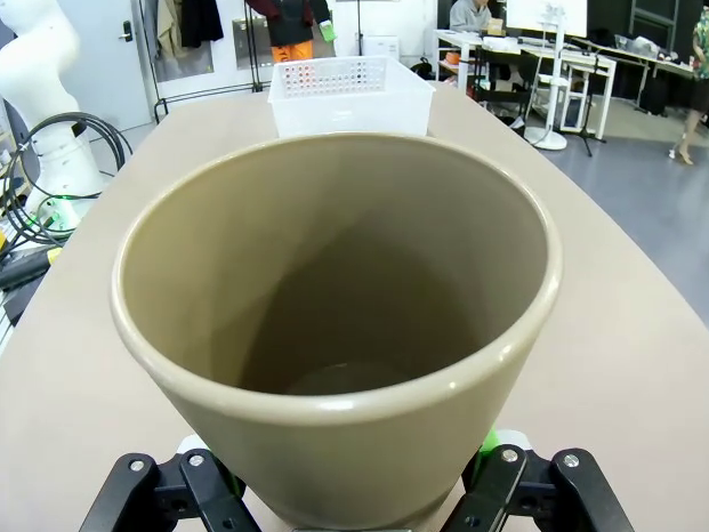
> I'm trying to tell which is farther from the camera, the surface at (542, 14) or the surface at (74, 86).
The surface at (74, 86).
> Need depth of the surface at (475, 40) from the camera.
Around 2.51 m.
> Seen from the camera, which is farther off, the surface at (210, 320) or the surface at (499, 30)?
The surface at (499, 30).
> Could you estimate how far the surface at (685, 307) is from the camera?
Around 0.28 m.
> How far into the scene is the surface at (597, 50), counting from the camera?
Around 3.28 m.
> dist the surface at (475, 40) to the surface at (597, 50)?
Around 1.90 m.
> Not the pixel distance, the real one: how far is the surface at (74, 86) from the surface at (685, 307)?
Around 4.59 m.
